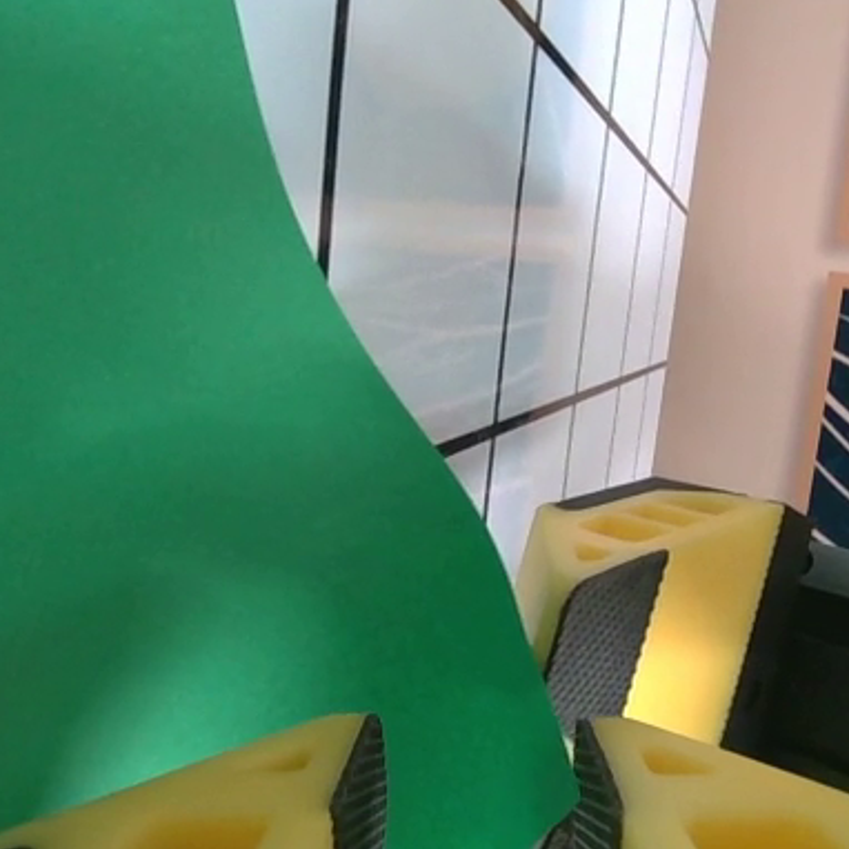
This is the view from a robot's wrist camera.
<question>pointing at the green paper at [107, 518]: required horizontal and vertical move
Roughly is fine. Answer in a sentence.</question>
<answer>To point right at the green paper at [107, 518], I need to shift 4 cm left and 2 cm up.</answer>
